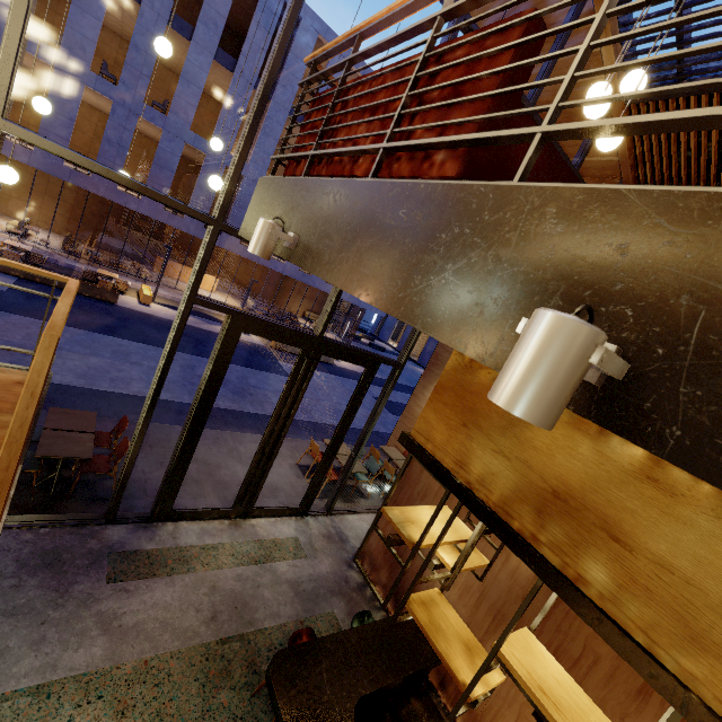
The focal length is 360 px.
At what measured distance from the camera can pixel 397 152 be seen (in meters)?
2.08

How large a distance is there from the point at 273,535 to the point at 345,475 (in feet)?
5.90

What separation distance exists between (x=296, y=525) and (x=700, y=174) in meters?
10.8

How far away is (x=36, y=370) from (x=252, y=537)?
488cm

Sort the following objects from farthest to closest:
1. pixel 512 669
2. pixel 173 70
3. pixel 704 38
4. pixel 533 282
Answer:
pixel 173 70 > pixel 704 38 > pixel 512 669 > pixel 533 282

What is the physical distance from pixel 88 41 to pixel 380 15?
65.0 ft

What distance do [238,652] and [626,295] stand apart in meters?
5.63

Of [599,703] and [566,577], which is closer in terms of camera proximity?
[566,577]

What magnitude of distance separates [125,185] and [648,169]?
9.89 m

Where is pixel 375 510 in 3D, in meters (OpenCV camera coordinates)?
(0.34, 3.56, 8.61)

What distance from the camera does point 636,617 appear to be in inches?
69.6

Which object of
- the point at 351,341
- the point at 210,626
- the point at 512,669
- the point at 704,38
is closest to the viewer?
the point at 512,669

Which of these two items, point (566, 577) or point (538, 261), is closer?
point (538, 261)

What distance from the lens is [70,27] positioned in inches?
563

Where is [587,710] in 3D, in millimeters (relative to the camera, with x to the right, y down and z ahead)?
(1336, 2063, 2133)

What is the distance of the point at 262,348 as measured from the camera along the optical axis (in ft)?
62.3

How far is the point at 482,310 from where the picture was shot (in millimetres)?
1243

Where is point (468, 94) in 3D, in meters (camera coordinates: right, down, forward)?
(0.52, -1.28, 1.74)

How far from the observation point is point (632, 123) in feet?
3.39

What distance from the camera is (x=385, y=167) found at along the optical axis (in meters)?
2.14

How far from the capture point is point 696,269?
0.83 m

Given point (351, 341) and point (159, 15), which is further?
point (351, 341)

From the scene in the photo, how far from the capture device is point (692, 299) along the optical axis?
2.70ft
